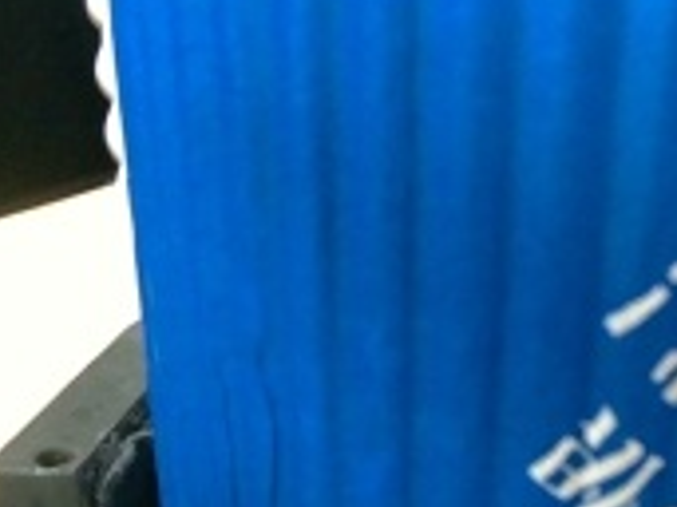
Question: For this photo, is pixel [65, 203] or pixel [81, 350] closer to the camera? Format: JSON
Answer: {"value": "pixel [81, 350]"}

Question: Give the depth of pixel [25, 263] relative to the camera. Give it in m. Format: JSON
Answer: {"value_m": 0.568}

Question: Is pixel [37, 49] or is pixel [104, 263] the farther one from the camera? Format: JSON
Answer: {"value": "pixel [37, 49]"}

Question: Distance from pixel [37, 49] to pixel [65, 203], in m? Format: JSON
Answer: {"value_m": 0.770}

